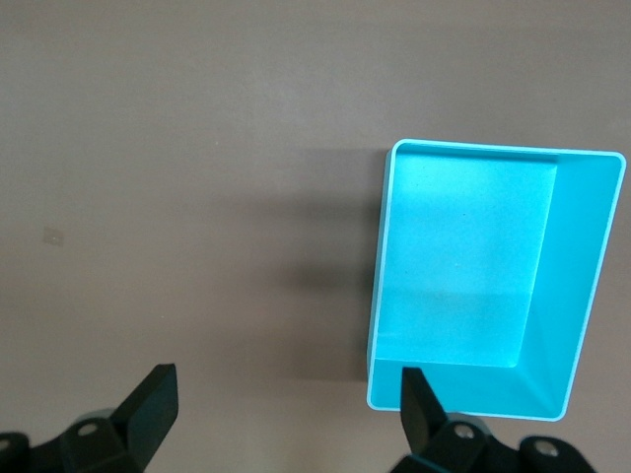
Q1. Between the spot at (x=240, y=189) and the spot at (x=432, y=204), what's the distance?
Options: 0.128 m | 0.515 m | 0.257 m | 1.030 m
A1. 0.257 m

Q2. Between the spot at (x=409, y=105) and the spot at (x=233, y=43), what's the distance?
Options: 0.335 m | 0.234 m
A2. 0.234 m

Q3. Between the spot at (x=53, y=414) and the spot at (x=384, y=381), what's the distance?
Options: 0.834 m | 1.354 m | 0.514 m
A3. 0.514 m

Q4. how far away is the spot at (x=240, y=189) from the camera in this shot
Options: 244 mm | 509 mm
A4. 509 mm

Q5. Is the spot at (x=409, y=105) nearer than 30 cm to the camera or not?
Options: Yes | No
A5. No

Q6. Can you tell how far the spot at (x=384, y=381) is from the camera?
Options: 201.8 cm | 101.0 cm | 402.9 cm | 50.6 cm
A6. 50.6 cm

